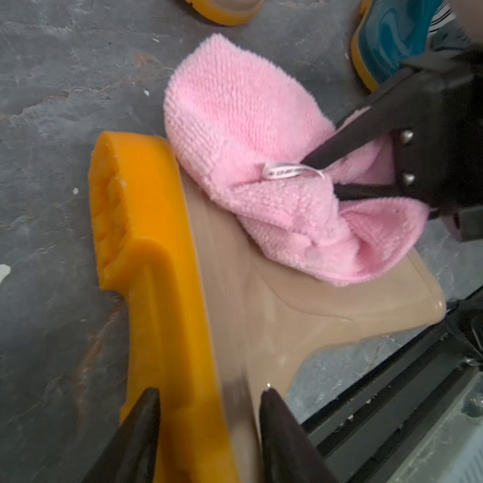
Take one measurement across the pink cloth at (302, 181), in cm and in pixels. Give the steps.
Actual size ~ 15.1 cm
Opposite edges: (165, 93), (409, 249)
Size in the image = sqrt((409 - 165)**2 + (249 - 93)**2) = 290 px
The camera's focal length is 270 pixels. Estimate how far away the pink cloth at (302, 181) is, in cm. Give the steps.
Distance from the camera = focal length * actual size / size in the image = 270 * 15.1 / 290 = 14.1 cm
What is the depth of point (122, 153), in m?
0.12
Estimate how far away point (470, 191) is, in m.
0.12
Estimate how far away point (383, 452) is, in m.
0.21
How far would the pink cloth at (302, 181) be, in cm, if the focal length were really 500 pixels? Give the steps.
Distance from the camera = focal length * actual size / size in the image = 500 * 15.1 / 290 = 26.0 cm
